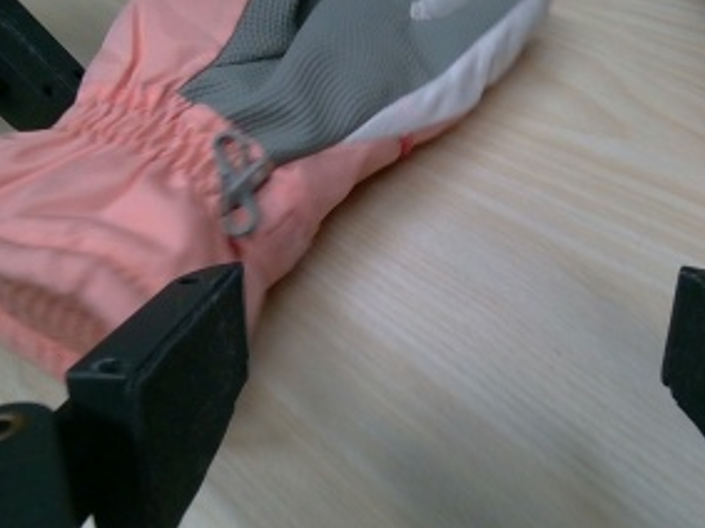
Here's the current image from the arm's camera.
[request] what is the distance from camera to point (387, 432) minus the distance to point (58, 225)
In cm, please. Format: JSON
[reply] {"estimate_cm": 3.3}
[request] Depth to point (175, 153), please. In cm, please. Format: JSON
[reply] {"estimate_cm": 13.3}
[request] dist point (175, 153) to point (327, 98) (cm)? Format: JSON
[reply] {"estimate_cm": 4.4}
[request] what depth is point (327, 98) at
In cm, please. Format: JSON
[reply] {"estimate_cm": 15.0}
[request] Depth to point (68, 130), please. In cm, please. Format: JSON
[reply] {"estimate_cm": 13.9}
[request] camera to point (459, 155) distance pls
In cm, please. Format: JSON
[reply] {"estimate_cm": 17.2}
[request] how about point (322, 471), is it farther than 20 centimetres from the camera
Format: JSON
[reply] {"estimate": false}
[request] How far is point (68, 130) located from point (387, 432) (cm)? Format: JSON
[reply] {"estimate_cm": 10.8}
